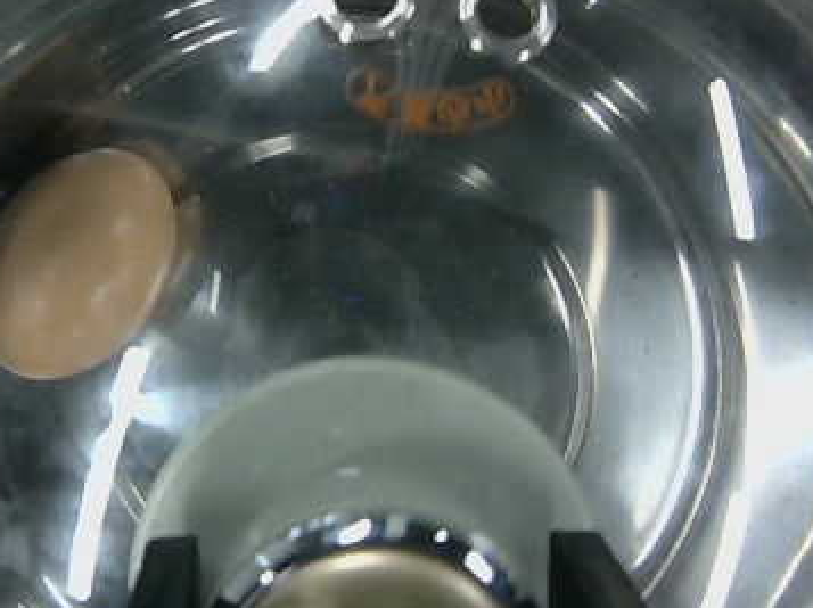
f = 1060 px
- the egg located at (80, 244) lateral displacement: 2.4 inches to the left
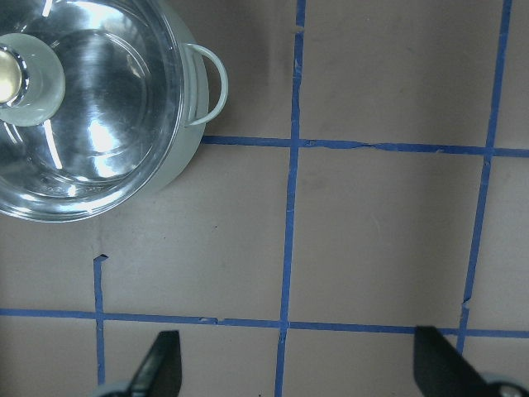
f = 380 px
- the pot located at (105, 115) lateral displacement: 7.1 inches to the left
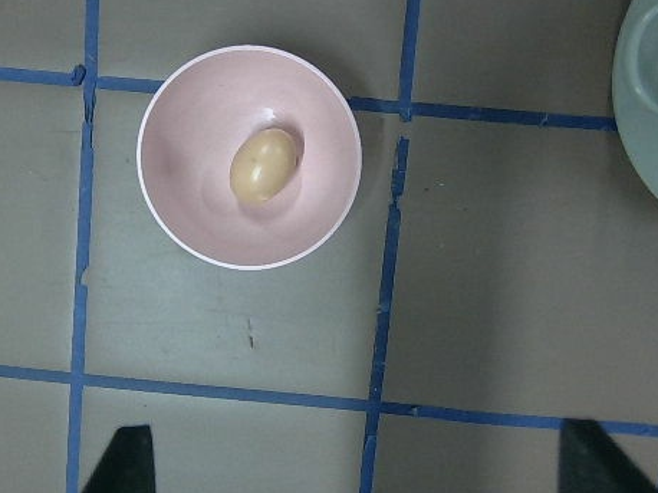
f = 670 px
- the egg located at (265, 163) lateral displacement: 1.5 inches to the left
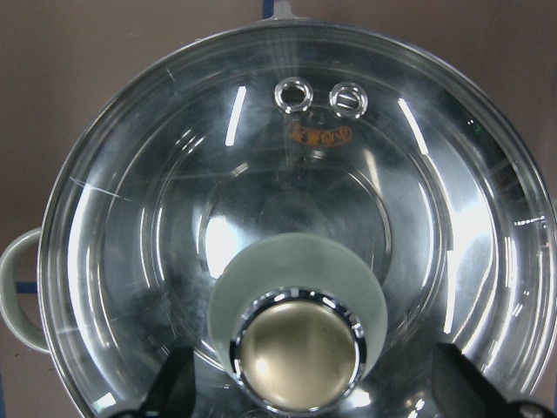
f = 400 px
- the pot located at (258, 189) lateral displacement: 1.1 inches to the left
